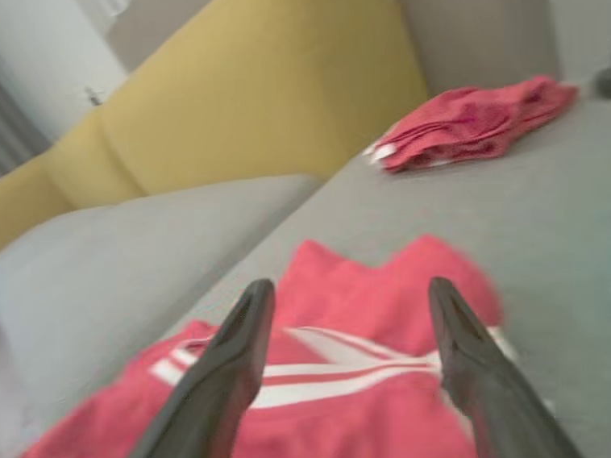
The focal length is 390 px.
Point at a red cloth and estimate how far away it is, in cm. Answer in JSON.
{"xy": [465, 126], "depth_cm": 34.5}
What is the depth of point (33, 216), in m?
2.171
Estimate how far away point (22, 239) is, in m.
1.871
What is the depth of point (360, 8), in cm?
68.7
